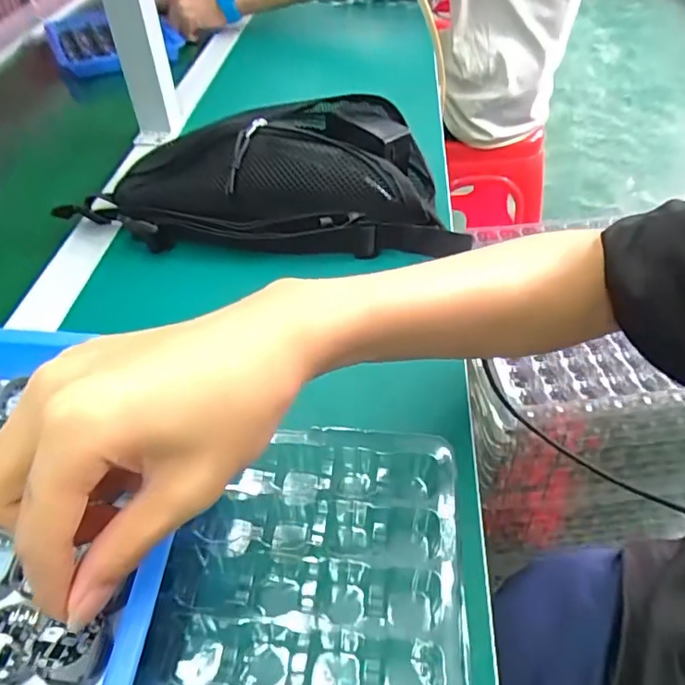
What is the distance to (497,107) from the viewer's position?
3.267 ft

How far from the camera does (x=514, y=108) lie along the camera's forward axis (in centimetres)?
99.7

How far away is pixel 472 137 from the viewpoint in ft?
3.45

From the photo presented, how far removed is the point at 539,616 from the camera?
0.33 m

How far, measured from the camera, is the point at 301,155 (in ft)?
1.50

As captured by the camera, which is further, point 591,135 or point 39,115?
point 591,135

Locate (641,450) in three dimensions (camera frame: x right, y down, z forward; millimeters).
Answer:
(324, 117, 585)

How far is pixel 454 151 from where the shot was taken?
3.484 ft

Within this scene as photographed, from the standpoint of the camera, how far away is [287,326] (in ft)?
0.66

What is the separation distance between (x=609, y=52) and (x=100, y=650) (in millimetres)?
2736

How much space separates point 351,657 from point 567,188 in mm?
1735

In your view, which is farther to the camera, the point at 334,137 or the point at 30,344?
the point at 334,137

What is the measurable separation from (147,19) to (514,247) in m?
0.45

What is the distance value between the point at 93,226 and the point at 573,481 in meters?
0.57

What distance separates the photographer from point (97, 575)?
194 mm

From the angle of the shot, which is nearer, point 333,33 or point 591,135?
point 333,33

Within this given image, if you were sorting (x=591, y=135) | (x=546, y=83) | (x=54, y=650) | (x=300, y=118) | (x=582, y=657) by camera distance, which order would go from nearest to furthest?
(x=54, y=650) → (x=582, y=657) → (x=300, y=118) → (x=546, y=83) → (x=591, y=135)

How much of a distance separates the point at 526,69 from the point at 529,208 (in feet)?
1.05

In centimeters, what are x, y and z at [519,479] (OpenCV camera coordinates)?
(20.2, 15.6, 61.7)

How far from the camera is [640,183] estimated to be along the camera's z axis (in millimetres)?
1771

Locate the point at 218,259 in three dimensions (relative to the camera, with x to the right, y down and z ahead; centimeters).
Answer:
(-10.5, -7.1, 46.1)

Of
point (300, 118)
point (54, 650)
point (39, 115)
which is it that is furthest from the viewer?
point (39, 115)

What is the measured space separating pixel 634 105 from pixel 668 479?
184.5 cm
